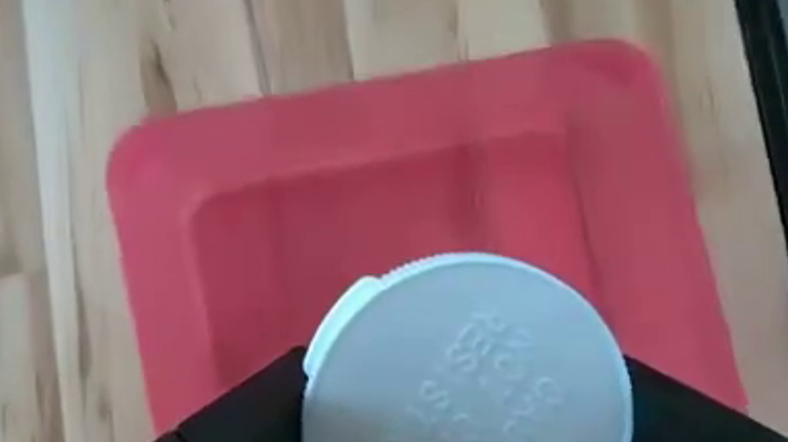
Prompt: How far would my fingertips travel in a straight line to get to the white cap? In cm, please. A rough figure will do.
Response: 2 cm

